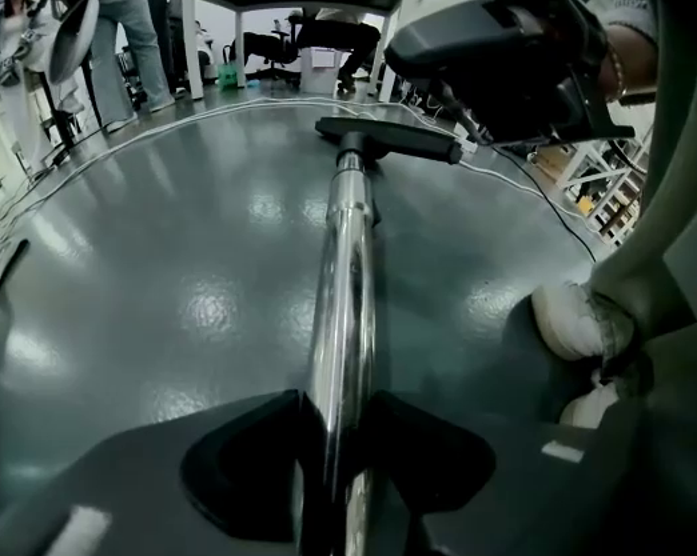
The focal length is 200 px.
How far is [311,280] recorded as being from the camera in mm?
146

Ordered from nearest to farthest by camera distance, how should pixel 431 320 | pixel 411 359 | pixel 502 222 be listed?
pixel 411 359 < pixel 431 320 < pixel 502 222

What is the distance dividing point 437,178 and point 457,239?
0.169 m

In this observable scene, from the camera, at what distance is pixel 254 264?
0.147 meters

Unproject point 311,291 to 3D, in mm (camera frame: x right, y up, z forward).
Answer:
(-26, -9, 141)

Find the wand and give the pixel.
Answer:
(342, 291)

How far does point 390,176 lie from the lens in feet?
0.931

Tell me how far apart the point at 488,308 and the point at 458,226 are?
0.118 meters

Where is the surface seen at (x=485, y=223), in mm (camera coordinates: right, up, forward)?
(198, 81, 260)

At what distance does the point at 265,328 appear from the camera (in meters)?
0.118

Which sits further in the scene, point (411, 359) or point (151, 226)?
point (151, 226)

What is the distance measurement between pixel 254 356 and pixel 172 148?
0.461 meters

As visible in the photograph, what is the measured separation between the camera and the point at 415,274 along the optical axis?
0.171 meters

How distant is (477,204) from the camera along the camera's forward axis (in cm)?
29.4

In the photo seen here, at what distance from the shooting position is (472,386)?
11.9cm

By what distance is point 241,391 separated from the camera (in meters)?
0.093

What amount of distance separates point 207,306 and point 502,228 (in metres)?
0.376

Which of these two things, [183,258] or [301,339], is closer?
[301,339]
